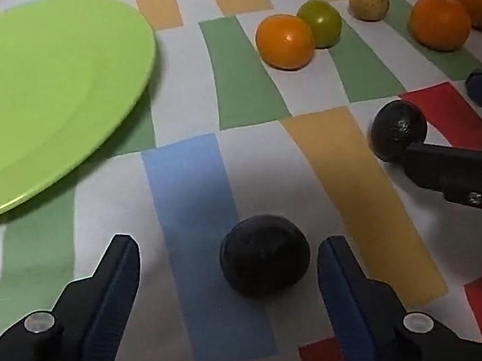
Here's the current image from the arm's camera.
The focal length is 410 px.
The width across the dark round fruit at (264, 254) works out to 0.030 m.
